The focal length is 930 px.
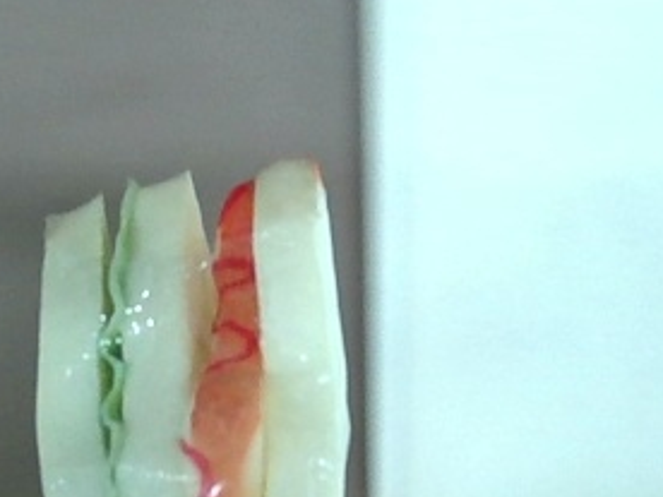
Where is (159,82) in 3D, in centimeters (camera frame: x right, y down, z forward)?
(-5.6, -5.4, 30.9)

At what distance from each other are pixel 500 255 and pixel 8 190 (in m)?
0.17

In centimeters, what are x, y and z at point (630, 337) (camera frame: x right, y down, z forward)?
(10.3, 3.1, 32.6)

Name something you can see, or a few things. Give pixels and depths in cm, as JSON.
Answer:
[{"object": "sandwich", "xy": [198, 464], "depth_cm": 12.6}]

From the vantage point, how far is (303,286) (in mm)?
141

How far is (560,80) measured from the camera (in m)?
0.31

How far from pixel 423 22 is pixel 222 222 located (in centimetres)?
17.4

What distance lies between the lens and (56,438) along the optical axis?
13.0 centimetres

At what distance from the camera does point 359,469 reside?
33.7 cm

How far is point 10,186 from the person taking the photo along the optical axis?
1.035 ft

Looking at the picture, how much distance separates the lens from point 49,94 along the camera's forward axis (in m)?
0.31

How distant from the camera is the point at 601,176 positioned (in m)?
0.32

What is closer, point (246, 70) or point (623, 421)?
point (246, 70)

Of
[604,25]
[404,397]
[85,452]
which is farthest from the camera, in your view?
[404,397]

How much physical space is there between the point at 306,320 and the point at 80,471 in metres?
0.04

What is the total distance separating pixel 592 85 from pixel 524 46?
0.082 ft

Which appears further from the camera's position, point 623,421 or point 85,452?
point 623,421

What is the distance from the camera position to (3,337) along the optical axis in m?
0.33
